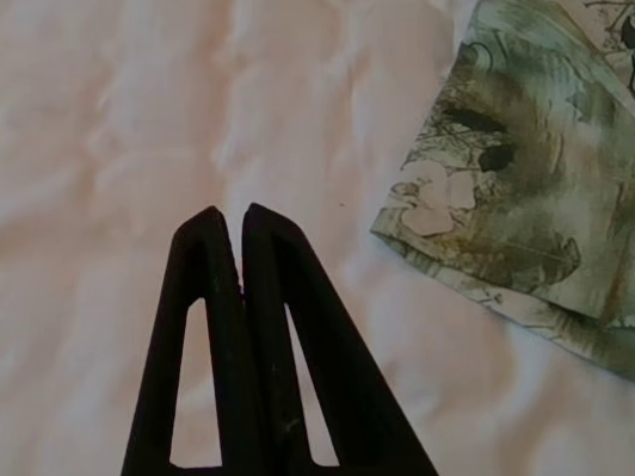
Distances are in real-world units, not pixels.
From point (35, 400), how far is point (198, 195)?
0.129 m

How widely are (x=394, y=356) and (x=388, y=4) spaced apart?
0.782 ft

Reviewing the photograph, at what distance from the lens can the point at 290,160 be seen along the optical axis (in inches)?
15.47

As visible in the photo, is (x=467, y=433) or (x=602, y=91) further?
(x=602, y=91)

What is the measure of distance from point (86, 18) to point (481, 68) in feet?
0.720

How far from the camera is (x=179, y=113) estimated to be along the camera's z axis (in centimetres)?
39.5

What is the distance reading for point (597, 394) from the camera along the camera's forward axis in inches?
13.52

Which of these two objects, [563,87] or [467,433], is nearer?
[467,433]

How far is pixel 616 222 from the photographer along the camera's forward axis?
15.11 inches

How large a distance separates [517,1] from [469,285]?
179 millimetres

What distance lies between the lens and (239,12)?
452mm

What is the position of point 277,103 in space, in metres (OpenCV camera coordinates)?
(-0.022, -0.071, 0.415)

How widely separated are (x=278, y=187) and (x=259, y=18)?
0.125m

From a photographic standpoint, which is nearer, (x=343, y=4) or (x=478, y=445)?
(x=478, y=445)

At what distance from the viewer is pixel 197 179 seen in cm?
37.5

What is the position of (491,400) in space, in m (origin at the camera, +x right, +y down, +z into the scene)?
(0.069, 0.067, 0.333)

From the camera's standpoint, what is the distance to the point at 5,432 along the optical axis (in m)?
0.278

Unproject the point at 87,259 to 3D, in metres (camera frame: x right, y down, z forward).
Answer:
(-0.101, 0.009, 0.332)

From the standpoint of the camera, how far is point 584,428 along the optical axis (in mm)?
333

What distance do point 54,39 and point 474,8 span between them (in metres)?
0.250

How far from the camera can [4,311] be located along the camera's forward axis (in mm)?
307
